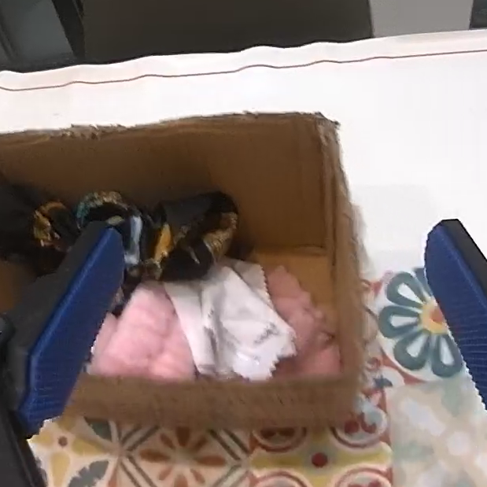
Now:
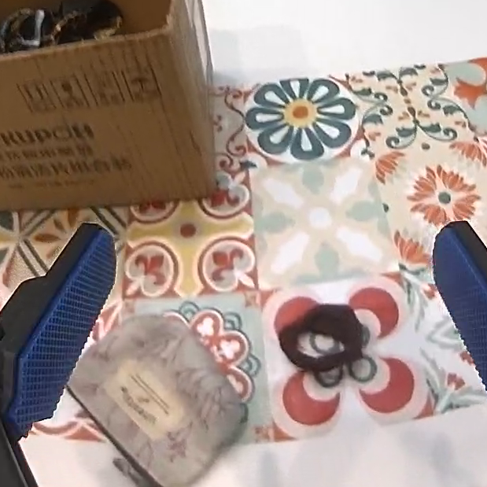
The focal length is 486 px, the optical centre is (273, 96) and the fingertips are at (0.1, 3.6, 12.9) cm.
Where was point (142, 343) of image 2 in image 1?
out of view
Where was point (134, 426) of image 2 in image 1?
out of view
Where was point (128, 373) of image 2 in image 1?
out of view
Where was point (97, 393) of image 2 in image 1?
out of view
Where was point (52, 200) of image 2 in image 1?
[157, 415]
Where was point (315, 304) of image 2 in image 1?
out of view
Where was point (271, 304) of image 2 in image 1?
out of view
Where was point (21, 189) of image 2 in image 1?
[118, 396]
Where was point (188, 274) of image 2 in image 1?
out of view
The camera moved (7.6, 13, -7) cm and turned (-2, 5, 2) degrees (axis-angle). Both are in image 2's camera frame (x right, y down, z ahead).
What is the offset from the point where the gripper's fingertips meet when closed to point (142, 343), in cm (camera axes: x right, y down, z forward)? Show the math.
Match in image 1: out of view, so can't triangulate
Depth ≈ 24.8 cm
Right of the camera ≈ -7.6 cm
Down from the camera ≈ 14.3 cm
Offset = (right, down, depth) − fingertips = (-7.6, 14.3, 24.8) − (0.1, 3.6, 12.9) = (-7.7, 10.7, 11.9) cm
If I closed now, would that point be between the fingertips? no
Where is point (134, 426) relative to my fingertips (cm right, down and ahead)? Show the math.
Match in image 1: out of view, so can't triangulate
Depth ≈ 22.0 cm
Right of the camera ≈ -7.9 cm
Down from the camera ≈ 18.6 cm
Offset = (right, down, depth) − fingertips = (-7.9, 18.6, 22.0) − (0.1, 3.6, 12.9) = (-8.0, 15.0, 9.1) cm
If I closed now, would that point be between the fingertips? no
